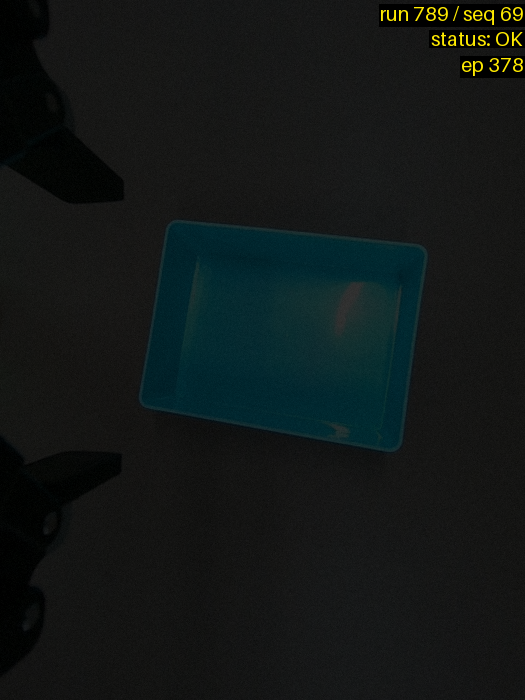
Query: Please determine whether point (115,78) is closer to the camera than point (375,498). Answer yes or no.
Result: no
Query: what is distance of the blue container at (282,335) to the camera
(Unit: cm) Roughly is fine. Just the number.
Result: 61
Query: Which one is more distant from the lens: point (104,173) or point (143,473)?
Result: point (143,473)
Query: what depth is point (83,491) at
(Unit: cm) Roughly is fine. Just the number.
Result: 12
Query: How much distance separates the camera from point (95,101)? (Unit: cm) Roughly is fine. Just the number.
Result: 67
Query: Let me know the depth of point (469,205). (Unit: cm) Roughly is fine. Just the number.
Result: 57
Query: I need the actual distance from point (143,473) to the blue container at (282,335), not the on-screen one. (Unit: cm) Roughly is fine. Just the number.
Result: 29
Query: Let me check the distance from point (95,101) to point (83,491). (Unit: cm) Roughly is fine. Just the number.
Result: 73
